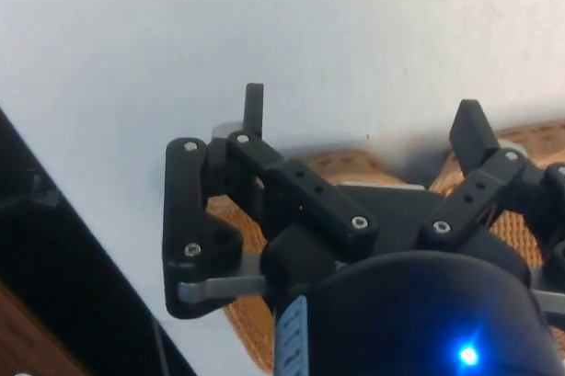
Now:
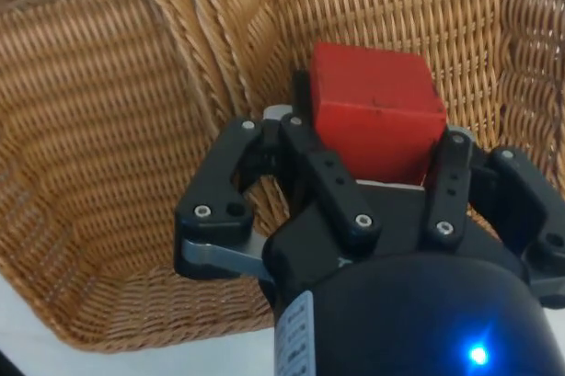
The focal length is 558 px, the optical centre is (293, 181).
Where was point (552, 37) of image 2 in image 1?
out of view
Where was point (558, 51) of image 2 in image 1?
out of view
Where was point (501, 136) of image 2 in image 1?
out of view
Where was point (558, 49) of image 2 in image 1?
out of view
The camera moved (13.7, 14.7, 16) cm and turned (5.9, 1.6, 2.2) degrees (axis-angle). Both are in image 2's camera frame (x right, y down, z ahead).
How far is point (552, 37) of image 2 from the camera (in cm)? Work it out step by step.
Same point in image 1: out of view, so can't triangulate
Depth by eye ≈ 30.4 cm
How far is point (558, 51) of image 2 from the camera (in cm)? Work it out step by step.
Same point in image 1: out of view, so can't triangulate
Depth by eye ≈ 30.5 cm
